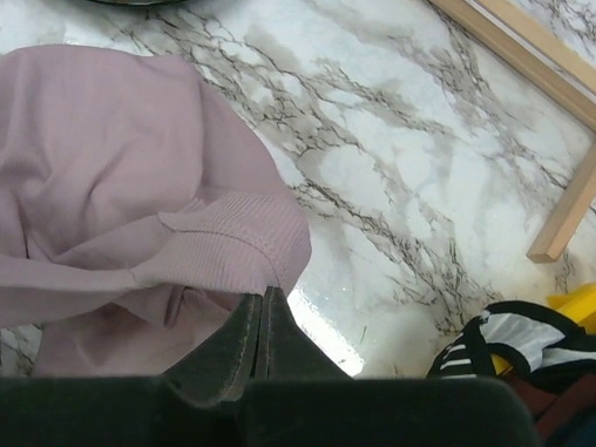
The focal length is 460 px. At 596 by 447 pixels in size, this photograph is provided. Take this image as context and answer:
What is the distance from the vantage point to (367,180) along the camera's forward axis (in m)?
0.373

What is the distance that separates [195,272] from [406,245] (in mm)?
250

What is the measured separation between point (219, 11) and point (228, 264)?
0.297 metres

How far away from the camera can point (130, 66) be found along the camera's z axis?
11.89 inches

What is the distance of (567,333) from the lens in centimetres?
31.1

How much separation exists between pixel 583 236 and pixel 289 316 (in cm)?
37.6

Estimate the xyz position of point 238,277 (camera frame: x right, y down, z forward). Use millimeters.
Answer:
(-18, 17, 142)

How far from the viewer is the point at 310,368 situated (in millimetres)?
81

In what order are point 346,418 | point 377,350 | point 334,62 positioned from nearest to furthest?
point 346,418, point 377,350, point 334,62

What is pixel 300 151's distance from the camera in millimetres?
367

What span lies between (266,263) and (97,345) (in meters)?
0.159

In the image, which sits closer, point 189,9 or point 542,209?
point 189,9

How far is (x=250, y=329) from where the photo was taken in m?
0.104

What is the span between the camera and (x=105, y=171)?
0.919 feet

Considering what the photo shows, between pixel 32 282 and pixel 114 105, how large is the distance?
0.131 m

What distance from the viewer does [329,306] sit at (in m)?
0.352

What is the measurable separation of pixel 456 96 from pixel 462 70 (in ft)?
0.081

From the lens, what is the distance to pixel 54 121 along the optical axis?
28.6 cm

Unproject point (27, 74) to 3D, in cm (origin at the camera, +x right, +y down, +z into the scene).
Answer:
(-17.1, -9.4, 28.5)

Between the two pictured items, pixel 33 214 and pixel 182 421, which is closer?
pixel 182 421

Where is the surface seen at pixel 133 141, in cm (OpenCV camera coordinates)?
(-10.4, -5.2, 28.8)

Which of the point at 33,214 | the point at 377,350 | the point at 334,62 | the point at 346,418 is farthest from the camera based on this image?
the point at 334,62

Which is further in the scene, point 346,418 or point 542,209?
point 542,209
